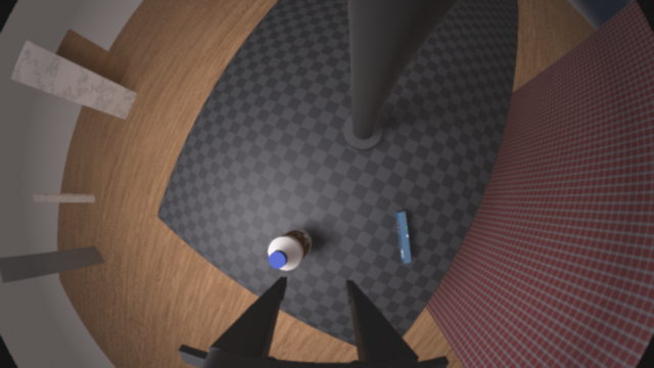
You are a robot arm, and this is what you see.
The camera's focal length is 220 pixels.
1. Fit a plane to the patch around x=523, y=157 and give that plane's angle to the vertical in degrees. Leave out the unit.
0
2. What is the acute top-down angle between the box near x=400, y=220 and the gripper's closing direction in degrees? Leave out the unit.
78
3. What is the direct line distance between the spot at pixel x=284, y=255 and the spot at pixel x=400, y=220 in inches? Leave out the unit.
9.3
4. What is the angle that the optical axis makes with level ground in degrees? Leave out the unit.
83
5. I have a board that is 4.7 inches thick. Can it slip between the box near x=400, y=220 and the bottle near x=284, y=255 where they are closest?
yes
